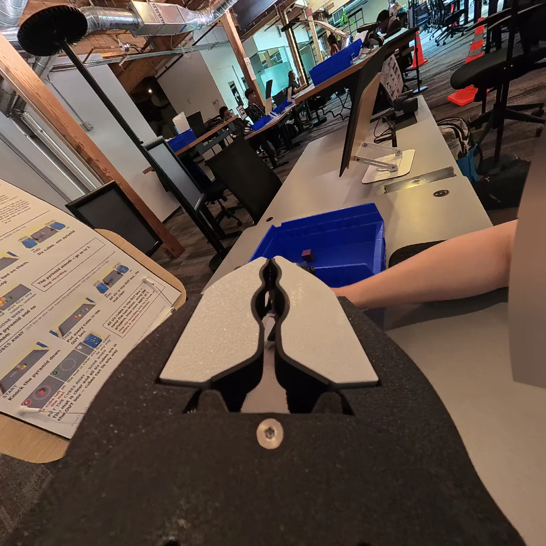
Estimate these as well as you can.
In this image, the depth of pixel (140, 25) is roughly 3.4 m.
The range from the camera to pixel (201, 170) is 3.0 m.
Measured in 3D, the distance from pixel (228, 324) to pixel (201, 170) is 3.4 m.
